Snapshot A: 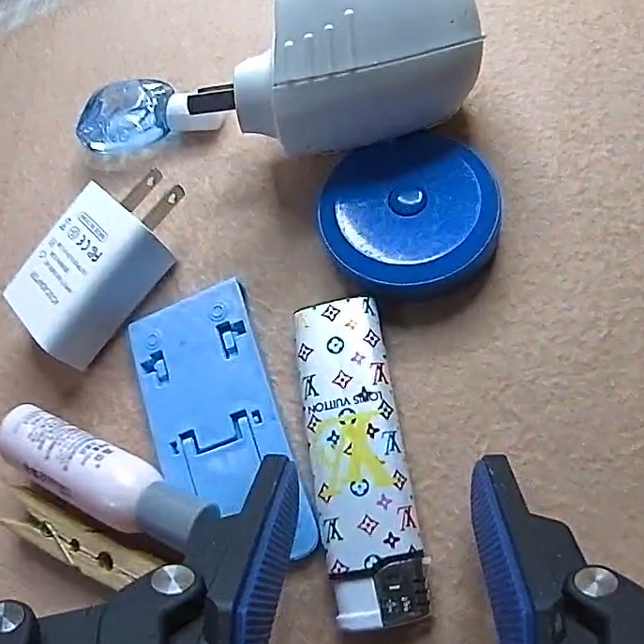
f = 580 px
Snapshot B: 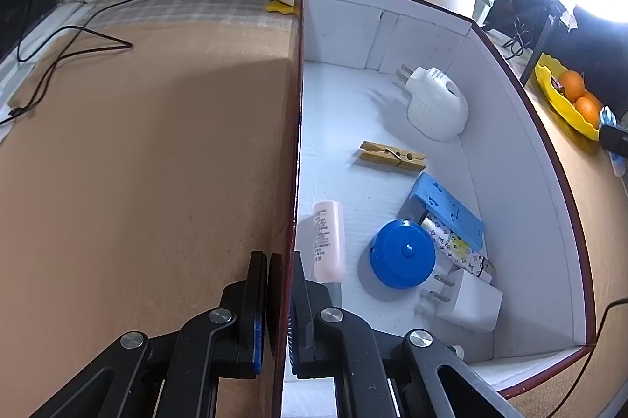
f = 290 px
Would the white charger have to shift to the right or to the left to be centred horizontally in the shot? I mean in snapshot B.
left
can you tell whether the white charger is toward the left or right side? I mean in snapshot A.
left
